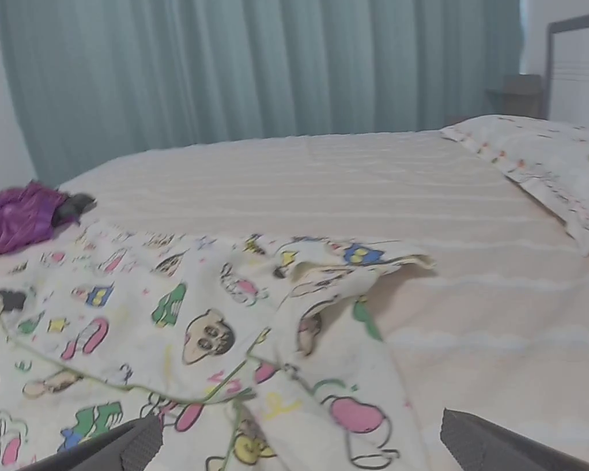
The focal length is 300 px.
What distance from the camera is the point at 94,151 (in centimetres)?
181.9

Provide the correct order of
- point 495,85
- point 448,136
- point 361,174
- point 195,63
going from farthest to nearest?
1. point 195,63
2. point 495,85
3. point 448,136
4. point 361,174

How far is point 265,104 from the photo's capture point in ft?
4.76

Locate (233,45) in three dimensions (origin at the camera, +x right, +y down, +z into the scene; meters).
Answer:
(-0.299, -0.945, 1.349)

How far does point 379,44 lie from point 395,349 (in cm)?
143.9

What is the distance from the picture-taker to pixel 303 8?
1.21 m

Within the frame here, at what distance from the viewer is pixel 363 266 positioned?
9.56 inches

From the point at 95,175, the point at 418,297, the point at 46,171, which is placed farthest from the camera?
the point at 46,171

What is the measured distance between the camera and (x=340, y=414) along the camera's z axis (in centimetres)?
15.4

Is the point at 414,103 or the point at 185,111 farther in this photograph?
the point at 185,111

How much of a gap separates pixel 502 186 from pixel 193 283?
52.1 cm

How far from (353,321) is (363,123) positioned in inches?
53.93

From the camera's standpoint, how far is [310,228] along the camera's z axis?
15.16 inches

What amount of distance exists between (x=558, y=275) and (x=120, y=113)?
2.10 meters

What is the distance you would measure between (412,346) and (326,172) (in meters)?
0.48

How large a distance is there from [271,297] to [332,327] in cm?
6.0

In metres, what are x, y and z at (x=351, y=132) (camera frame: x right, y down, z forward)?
(0.279, -0.505, 1.428)

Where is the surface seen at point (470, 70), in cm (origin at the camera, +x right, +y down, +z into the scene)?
(83.3, -81.2, 122.3)

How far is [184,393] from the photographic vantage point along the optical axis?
0.548 ft

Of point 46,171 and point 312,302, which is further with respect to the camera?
point 46,171

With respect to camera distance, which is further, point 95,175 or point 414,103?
point 414,103

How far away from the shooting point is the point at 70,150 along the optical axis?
1.87 metres

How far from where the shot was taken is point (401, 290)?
9.81 inches
